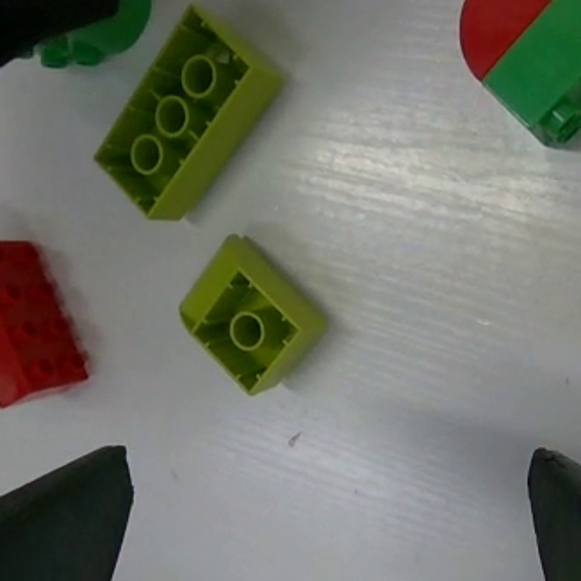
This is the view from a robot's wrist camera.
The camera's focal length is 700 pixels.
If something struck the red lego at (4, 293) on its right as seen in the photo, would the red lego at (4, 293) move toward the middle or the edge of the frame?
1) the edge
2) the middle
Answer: 1)
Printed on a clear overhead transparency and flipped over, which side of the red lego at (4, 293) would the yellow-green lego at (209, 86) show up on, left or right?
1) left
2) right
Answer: 1)
